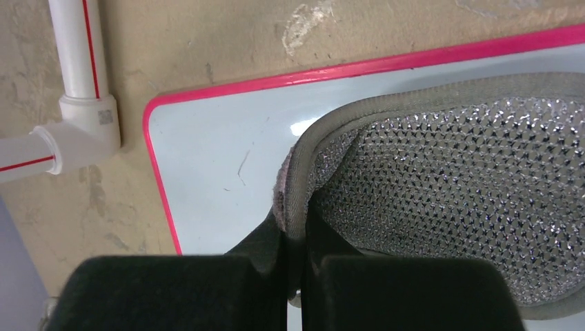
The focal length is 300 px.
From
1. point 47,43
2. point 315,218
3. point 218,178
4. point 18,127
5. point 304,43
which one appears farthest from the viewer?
point 18,127

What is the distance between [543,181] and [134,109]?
235 mm

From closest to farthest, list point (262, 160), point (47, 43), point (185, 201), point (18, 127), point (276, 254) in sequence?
point (276, 254) < point (262, 160) < point (185, 201) < point (47, 43) < point (18, 127)

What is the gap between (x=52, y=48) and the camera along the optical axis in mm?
245

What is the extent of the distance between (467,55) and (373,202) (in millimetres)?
64

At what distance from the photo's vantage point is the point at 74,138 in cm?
19.5

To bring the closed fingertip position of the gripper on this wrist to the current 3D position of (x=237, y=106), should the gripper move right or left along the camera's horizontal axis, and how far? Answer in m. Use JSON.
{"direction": "left", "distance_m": 0.032}

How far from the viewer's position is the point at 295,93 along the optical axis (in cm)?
14.6

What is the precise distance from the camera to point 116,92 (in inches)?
8.61

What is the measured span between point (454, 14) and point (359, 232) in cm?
8.9

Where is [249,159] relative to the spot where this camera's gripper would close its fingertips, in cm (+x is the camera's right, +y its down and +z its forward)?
(-2.6, -3.2, 2.5)

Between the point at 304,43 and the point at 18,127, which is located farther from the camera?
the point at 18,127

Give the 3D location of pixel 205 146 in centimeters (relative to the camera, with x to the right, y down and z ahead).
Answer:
(-5.8, -1.5, 18.7)

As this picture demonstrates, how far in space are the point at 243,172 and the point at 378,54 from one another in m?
0.10

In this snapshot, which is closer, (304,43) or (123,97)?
(304,43)

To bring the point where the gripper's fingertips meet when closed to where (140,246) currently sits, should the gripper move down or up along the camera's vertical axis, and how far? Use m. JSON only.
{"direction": "down", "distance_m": 0.044}

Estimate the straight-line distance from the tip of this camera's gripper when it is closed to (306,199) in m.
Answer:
0.05

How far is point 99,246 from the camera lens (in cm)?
31.8

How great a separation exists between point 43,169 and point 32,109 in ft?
0.55

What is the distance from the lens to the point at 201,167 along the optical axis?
19.6cm

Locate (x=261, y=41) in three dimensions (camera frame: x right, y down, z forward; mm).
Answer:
(-18, -63, 148)

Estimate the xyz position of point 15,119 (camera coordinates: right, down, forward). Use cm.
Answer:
(-31.1, -5.5, 32.5)

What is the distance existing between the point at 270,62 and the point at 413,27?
6.8 cm

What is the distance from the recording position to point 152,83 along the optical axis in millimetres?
197

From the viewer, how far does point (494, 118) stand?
9.5cm

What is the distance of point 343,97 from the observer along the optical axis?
0.441ft

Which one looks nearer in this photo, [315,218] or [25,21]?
[315,218]
